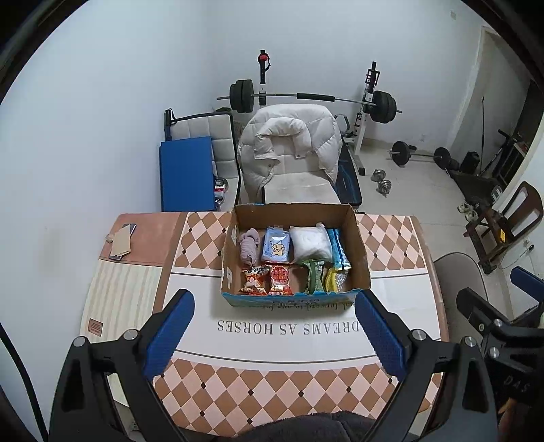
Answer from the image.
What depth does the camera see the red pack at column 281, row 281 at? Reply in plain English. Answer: The red pack at column 281, row 281 appears at a camera distance of 48.8 centimetres.
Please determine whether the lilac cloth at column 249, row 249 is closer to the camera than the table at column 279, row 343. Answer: No.
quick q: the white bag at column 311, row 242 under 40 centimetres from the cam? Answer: No.
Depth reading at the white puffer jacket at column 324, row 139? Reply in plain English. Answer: The distance between the camera and the white puffer jacket at column 324, row 139 comes out to 101.6 centimetres.
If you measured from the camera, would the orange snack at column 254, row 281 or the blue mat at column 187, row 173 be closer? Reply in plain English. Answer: The nearer to the camera, of the orange snack at column 254, row 281 and the blue mat at column 187, row 173, is the orange snack.
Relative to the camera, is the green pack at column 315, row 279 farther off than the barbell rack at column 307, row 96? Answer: No.
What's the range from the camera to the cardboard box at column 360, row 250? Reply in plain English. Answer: The camera depth at the cardboard box at column 360, row 250 is 47.1 centimetres.
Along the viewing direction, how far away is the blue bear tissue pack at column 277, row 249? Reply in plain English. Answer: The estimated depth of the blue bear tissue pack at column 277, row 249 from the camera is 54.7 centimetres.
